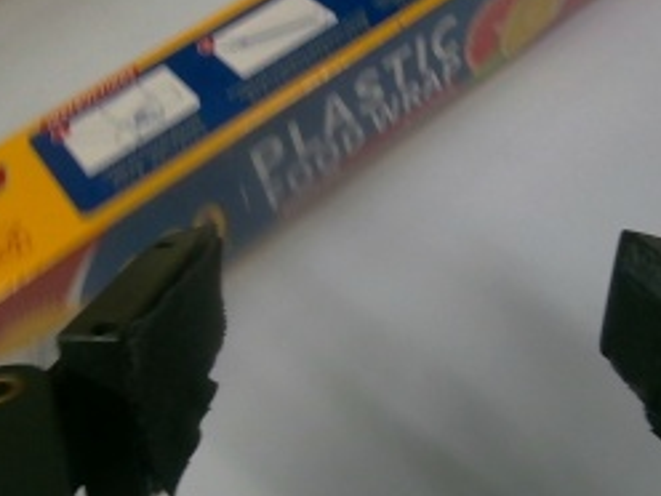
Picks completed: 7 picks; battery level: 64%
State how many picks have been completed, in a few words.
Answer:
7 picks
Which one's nearer, the spot at pixel <155, 452> or the spot at pixel <369, 382>?
Answer:
the spot at pixel <155, 452>
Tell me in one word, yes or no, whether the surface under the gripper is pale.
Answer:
Yes
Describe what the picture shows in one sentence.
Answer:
A long blue and yellow box of plastic food wrap lies diagonally on a pale surface, with two dark gripper fingers in the foreground.
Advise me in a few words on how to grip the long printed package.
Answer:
Grip gently across its narrow width.
